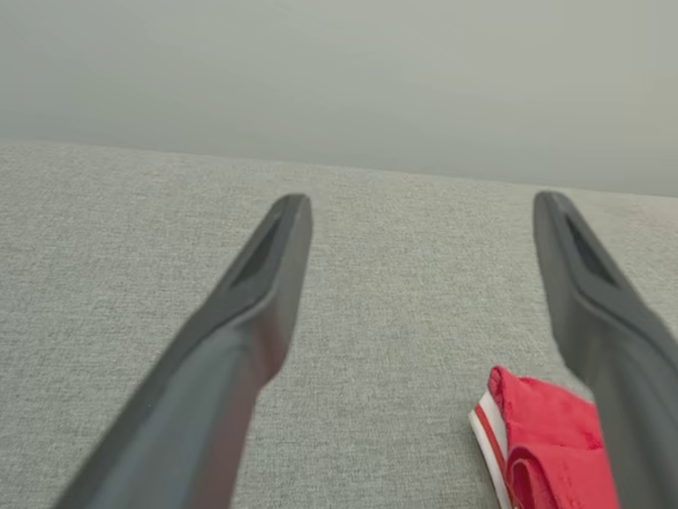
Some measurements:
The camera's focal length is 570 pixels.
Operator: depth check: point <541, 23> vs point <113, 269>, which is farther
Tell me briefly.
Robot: Probably point <541, 23>.
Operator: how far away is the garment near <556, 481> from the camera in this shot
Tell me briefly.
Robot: Roughly 0.21 metres.
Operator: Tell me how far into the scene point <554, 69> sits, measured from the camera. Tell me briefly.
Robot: 0.65 metres from the camera.
